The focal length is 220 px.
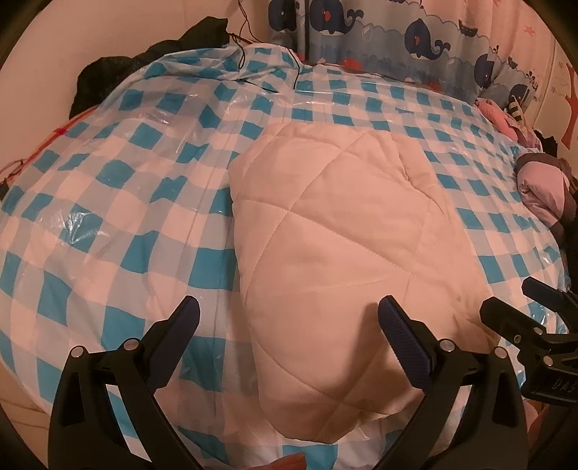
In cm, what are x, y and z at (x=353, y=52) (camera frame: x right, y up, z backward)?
(29.2, 80.7, -70.3)

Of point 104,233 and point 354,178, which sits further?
point 104,233

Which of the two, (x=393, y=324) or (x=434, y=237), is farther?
(x=434, y=237)

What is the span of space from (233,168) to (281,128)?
0.078 m

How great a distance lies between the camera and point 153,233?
25.2cm

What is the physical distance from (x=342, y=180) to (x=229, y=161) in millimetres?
281

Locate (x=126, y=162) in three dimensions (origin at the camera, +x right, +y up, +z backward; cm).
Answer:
(-27.2, 12.5, -29.2)

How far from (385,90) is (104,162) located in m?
0.818

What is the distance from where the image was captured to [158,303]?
208 millimetres

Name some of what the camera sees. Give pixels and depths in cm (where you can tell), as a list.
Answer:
- pink garment (542, 188)
- cream quilted garment (339, 224): 15.0 cm
- blue-and-white checked sheet (119, 188): 26.7 cm
- whale-print curtain (397, 32)

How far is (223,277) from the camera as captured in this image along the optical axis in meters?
0.255

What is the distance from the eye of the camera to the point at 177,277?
0.234 meters

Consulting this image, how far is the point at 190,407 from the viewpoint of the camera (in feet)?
0.504

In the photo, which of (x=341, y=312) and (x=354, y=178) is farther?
(x=354, y=178)

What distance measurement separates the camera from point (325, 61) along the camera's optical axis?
2.494ft

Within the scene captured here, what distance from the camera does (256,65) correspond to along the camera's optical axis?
1.687 ft

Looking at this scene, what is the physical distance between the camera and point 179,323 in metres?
0.085

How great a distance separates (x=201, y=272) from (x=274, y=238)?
142 mm
